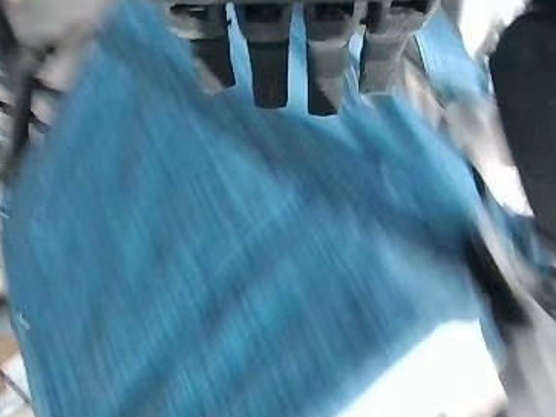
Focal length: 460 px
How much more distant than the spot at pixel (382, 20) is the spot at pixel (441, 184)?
123 mm
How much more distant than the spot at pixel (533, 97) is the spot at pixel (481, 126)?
169 mm
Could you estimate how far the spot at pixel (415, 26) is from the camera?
118 mm
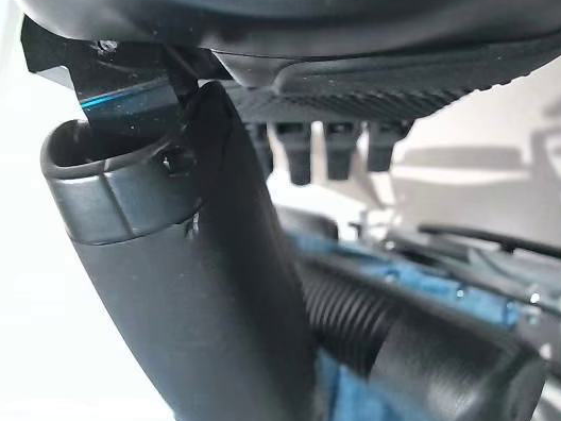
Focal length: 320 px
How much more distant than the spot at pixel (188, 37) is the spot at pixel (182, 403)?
33 mm
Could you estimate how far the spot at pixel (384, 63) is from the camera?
55 mm
